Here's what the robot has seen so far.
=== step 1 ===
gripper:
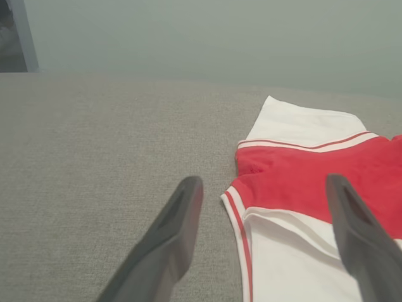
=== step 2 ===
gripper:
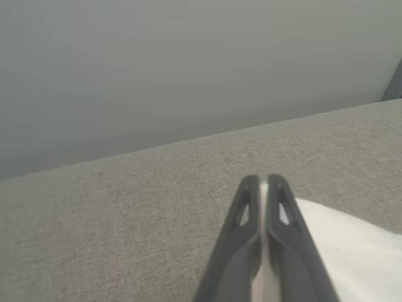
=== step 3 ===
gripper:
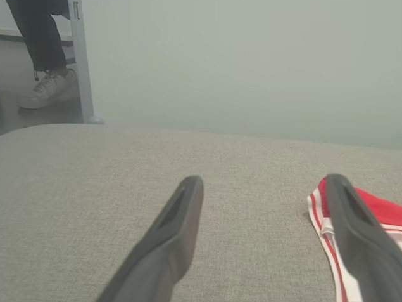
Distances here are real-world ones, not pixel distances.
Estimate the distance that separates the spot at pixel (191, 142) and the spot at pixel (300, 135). approx 17.5 in
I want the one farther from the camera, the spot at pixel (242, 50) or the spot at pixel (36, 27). The spot at pixel (36, 27) is deeper.
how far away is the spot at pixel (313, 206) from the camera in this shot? It's about 11.4 in away.
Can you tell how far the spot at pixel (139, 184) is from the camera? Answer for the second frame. It's 7.6 in away.
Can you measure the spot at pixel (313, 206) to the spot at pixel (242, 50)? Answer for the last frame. It comes to 20.7 in.
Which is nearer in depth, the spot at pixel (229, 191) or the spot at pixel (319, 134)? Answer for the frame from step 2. The spot at pixel (229, 191) is nearer the lens.
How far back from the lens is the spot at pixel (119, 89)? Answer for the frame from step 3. Somewhere near 32.4 in.
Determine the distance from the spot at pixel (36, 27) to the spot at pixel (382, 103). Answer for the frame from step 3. Close to 60.1 in.
